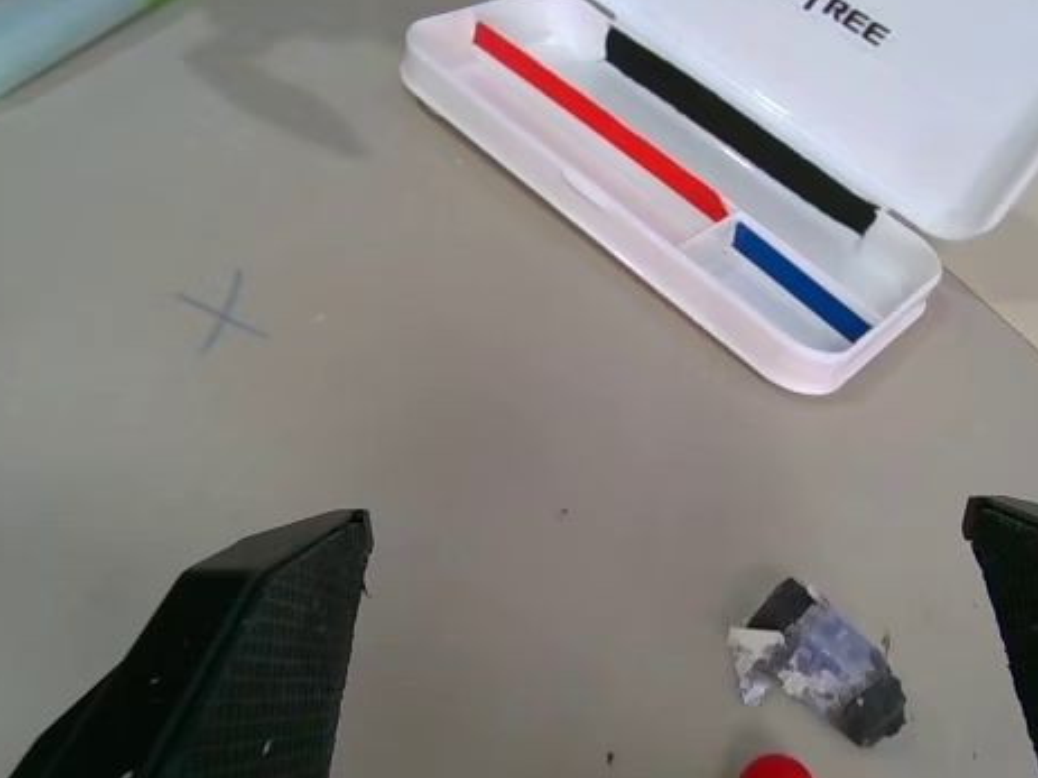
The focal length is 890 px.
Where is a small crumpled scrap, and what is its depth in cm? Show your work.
Pixel: (823, 667)
Edge pixels: (748, 619), (886, 737)
Size in the image = sqrt((886 - 748)^2 + (737 - 619)^2) = 182 px
Actual size ≈ 4.1 cm
Distance = focal length * actual size / size in the image = 890 * 4.1 / 182 = 20.0 cm
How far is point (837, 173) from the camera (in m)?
0.316
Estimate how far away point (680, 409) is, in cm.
26.1
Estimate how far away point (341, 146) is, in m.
0.298
